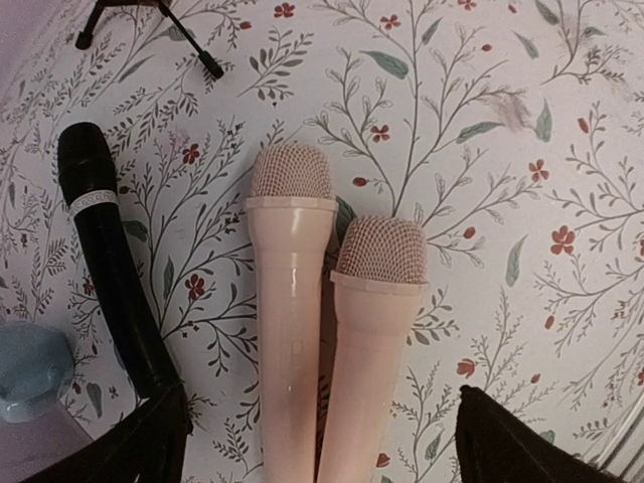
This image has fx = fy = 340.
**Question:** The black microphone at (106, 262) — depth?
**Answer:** It's roughly 19.4 centimeters from the lens.

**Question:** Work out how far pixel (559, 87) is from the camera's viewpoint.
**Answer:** The camera is 18.0 centimeters from pixel (559, 87).

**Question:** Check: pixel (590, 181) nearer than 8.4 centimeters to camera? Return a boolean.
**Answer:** false

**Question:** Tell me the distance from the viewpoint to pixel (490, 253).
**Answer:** It's roughly 18.4 centimeters from the lens.

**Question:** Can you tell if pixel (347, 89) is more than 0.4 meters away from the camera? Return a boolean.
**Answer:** false

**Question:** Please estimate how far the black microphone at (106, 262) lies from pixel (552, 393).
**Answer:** I get 30.2 centimeters.

